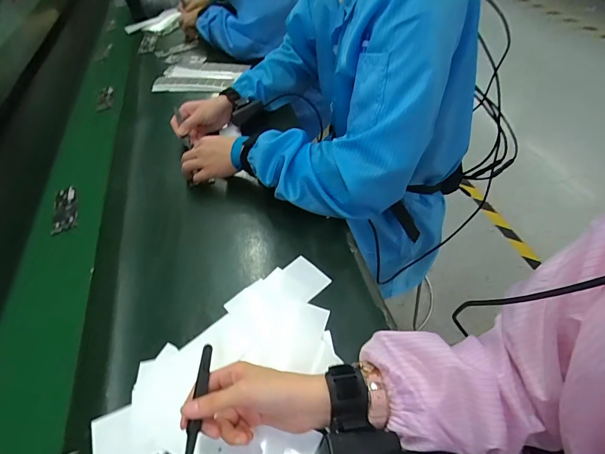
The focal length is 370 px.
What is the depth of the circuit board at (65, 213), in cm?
66.4
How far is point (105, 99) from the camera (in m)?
0.936
